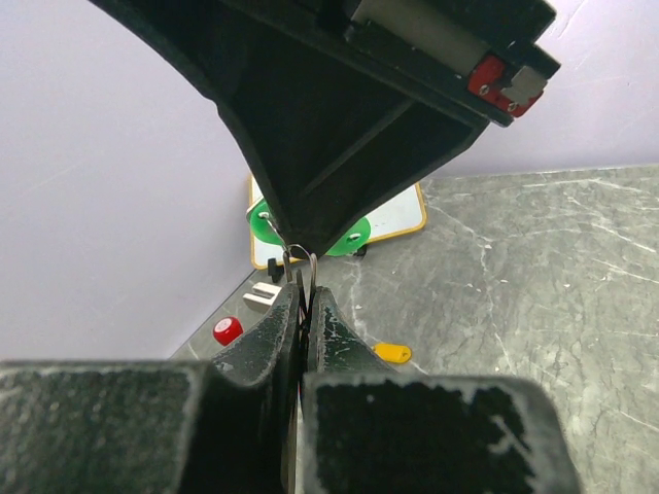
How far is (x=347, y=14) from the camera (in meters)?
0.07

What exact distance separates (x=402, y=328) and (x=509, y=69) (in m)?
0.43

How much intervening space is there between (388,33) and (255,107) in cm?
3.7

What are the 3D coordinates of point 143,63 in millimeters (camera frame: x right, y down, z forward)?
(-273, -276, 590)

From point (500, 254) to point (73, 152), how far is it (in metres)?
0.58

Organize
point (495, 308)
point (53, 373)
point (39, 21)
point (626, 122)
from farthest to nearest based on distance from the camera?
point (626, 122) > point (39, 21) > point (495, 308) > point (53, 373)

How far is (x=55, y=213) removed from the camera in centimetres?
52.1

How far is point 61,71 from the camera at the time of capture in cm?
51.3

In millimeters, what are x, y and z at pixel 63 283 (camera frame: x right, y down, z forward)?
(-355, 45, 534)

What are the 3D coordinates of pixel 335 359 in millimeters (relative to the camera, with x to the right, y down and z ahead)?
(1, 22, 81)

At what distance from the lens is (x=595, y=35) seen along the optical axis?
1.786 feet

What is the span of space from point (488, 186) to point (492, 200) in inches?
1.86

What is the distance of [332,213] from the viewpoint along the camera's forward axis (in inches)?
5.24

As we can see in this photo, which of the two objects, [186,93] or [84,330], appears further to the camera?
[186,93]

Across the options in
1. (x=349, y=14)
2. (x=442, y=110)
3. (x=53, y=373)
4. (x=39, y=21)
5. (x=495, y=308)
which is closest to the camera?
(x=53, y=373)

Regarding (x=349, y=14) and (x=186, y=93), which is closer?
(x=349, y=14)

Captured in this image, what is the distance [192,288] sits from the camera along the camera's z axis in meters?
0.68

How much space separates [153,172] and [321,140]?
58.1 cm

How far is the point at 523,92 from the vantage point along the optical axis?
0.08 m

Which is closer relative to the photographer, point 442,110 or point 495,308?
point 442,110

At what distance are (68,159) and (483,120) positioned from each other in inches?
22.87

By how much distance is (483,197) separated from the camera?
650mm

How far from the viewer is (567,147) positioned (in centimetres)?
65.3
